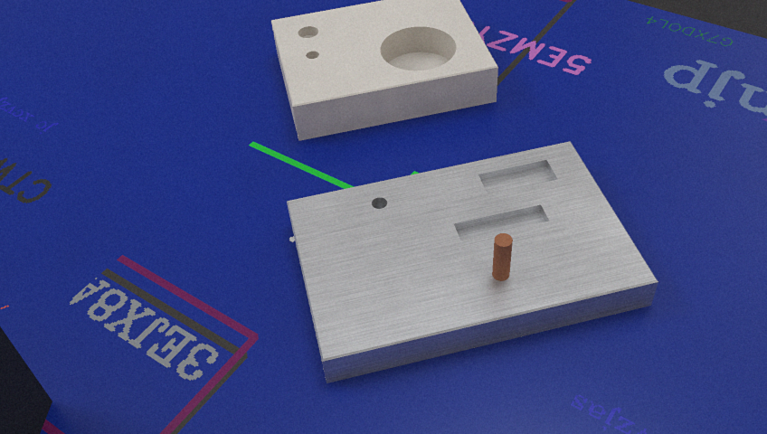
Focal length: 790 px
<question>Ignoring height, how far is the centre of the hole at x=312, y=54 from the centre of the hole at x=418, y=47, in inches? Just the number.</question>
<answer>1.7</answer>
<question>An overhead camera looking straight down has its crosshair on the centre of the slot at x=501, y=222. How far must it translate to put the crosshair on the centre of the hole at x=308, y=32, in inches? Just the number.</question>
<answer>5.2</answer>
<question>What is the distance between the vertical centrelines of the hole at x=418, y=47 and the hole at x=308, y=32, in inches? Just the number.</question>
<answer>1.9</answer>
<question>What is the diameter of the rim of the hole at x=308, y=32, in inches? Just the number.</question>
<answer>0.3</answer>
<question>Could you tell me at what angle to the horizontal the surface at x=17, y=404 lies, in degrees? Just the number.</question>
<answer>90</answer>
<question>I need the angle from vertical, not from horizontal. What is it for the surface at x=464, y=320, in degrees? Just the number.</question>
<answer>89</answer>
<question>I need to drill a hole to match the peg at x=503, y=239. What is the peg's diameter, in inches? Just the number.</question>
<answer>0.2</answer>
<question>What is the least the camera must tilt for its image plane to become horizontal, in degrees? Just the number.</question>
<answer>44</answer>
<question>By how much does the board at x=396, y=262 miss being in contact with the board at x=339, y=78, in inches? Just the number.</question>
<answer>1.7</answer>
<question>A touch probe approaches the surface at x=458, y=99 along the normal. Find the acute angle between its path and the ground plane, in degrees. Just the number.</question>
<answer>0</answer>
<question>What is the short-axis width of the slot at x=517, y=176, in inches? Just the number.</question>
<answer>0.4</answer>
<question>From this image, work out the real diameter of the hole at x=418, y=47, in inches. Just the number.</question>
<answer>1.2</answer>
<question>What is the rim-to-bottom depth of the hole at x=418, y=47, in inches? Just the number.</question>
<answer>0.5</answer>
